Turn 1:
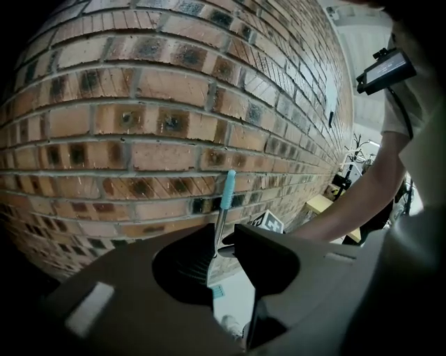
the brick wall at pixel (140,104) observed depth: 11.5cm
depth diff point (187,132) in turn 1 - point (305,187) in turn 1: -47.4cm
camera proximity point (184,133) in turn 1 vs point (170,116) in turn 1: Point (170,116) in turn 1
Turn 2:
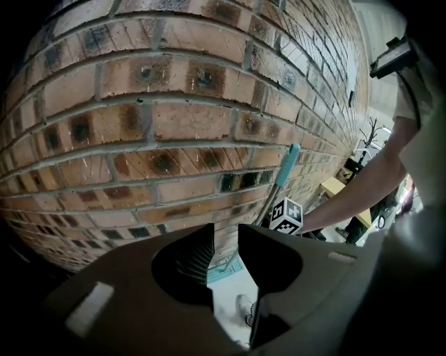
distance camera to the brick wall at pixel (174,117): 12.1cm
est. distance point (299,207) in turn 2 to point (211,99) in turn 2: 32.1cm
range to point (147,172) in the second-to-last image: 16.4cm
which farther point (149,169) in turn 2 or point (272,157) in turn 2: Point (272,157) in turn 2
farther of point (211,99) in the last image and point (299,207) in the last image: Point (299,207) in the last image
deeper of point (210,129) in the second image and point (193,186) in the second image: Point (193,186) in the second image
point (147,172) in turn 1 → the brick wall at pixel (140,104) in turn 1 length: 11.5cm
